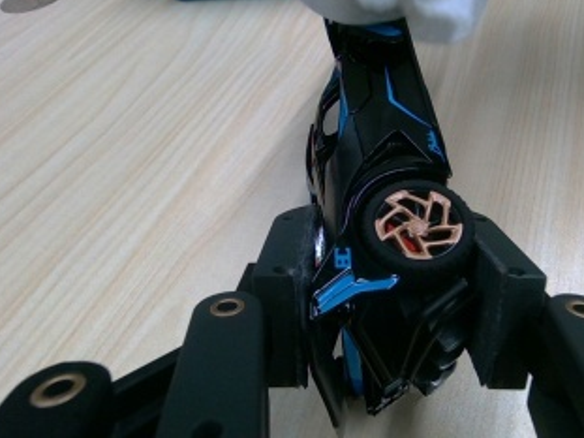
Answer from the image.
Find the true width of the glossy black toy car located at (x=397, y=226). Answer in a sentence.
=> To fit around the glossy black toy car located at (x=397, y=226), the fingers should spread 34 millimeters.
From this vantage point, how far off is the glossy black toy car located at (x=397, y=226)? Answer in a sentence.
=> From the viewpoint of this photo, the glossy black toy car located at (x=397, y=226) is 82 millimeters away.
